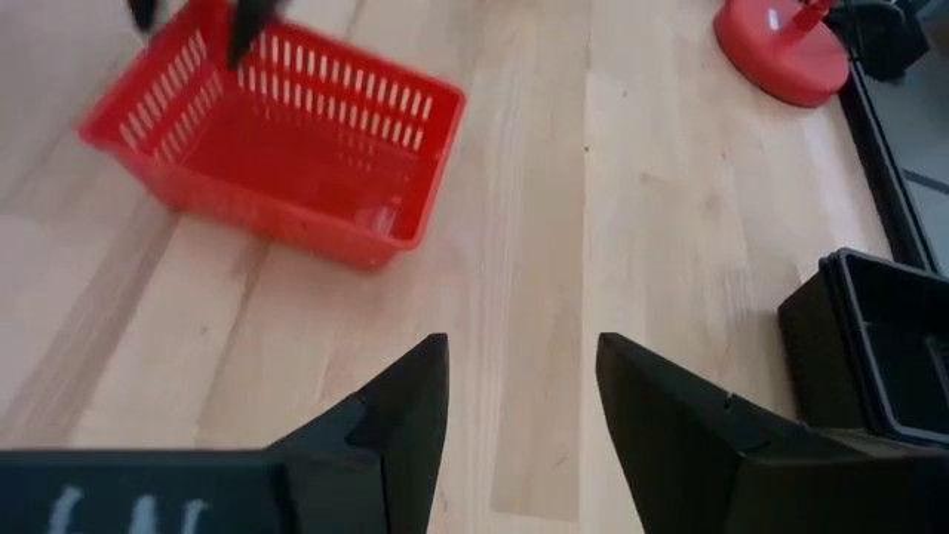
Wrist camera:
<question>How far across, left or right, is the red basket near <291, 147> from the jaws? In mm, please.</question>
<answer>left by 124 mm</answer>
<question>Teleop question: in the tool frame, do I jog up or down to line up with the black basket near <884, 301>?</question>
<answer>down</answer>
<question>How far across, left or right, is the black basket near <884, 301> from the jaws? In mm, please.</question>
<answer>right by 274 mm</answer>
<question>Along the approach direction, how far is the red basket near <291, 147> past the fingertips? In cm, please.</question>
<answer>20.2 cm</answer>
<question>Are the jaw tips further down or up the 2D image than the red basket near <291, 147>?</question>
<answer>down</answer>
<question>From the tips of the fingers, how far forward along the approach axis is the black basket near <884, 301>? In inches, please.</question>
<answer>8.2 in</answer>
